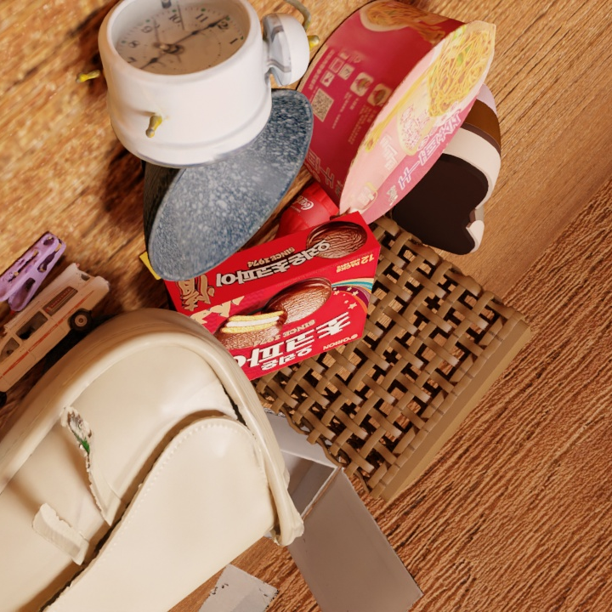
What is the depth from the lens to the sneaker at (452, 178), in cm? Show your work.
Edges: (492, 94), (396, 224)
Physical size across the line of sight ≈ 18.3 cm
Size in pixels = √((492 - 396)² + (224 - 94)²) = 162 px
Focal length ≈ 780 px
Distance from the camera = focal length × physical size / size in pixels = 780 × 18.3 / 162 = 88.1 cm
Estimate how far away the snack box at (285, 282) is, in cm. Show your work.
Edges: (177, 312), (374, 235)
Physical size across the line of sight ≈ 16.4 cm
Size in pixels = √((374 - 177)² + (312 - 235)²) = 212 px
Distance from the camera = focal length × physical size / size in pixels = 780 × 16.4 / 212 = 60.3 cm
